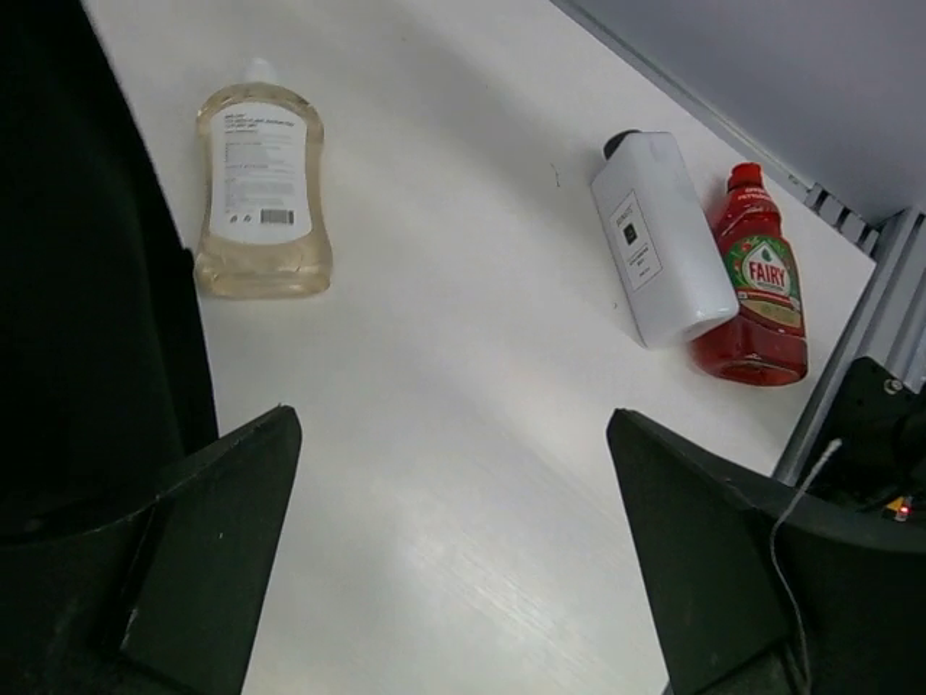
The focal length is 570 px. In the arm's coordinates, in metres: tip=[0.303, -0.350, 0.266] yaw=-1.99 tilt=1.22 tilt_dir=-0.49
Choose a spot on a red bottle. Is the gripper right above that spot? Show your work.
Red bottle: at (760, 348)
Spot straight below the gripper: (379, 504)
Error right in the image ~ 0.283 m
Error up in the image ~ 0.123 m
Image right, in the arm's axes = (cos(yaw), sin(yaw)) = (cos(-1.99), sin(-1.99)) = (-0.407, -0.913)
Image up, in the arm's axes = (-sin(yaw), cos(yaw)) = (0.913, -0.407)
Move = error right * image right + error up * image up = 0.283 * (-0.407, -0.913) + 0.123 * (0.913, -0.407) = (-0.003, -0.308) m
New position = tip + move = (0.303, -0.350) + (-0.003, -0.308) = (0.300, -0.658) m
Distance to move = sqrt((-0.003)**2 + (-0.308)**2) = 0.308 m
Lined up (within 0.02 m)? 0.308 >= 0.02, so no
